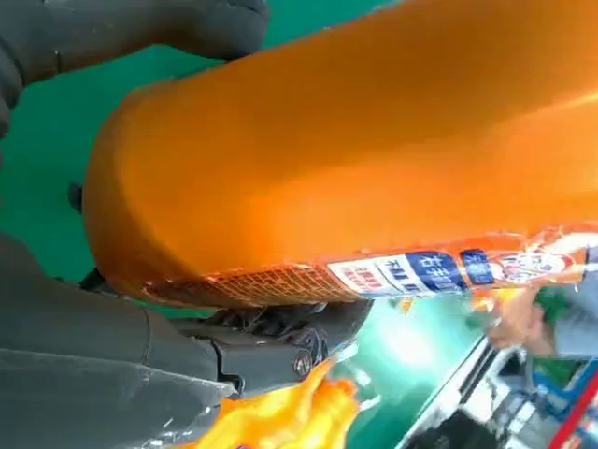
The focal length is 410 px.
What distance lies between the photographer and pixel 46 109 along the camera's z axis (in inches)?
6.96

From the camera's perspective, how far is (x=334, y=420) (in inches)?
15.11

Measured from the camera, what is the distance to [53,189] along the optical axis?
7.56 inches

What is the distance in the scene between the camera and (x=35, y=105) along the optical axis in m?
0.173

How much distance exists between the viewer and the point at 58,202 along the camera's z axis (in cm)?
19.6

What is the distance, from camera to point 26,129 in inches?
6.87

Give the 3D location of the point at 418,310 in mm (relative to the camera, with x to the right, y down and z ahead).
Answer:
(153, 110, 529)

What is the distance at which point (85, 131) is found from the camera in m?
0.191

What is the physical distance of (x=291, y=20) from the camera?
0.241 m

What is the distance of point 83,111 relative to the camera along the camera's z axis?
18.7cm
